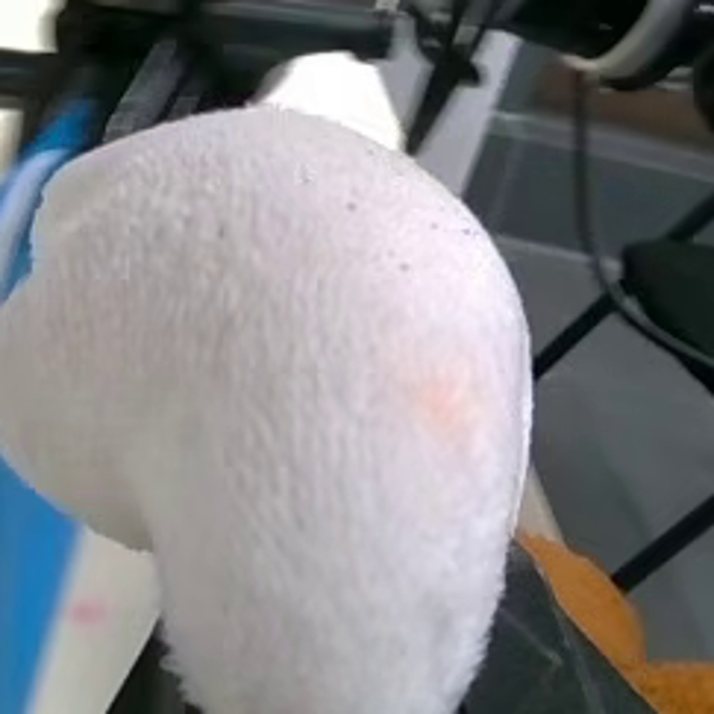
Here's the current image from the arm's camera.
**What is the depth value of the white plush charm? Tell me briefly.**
Maybe 0.064m.

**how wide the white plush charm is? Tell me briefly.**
Somewhere near 0.028m.

